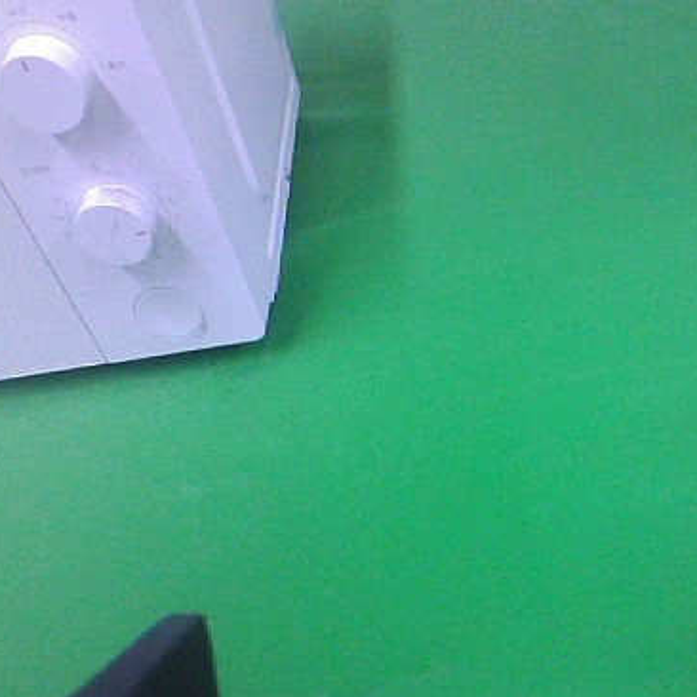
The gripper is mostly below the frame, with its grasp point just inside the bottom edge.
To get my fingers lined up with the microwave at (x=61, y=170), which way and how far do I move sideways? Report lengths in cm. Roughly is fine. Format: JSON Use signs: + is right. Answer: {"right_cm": -17}
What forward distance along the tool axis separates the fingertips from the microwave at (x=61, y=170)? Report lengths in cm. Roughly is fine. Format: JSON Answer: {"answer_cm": 35}
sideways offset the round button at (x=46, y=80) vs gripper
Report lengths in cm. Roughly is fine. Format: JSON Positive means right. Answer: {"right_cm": -16}
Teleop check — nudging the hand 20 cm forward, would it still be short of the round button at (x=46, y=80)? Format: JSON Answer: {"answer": true}
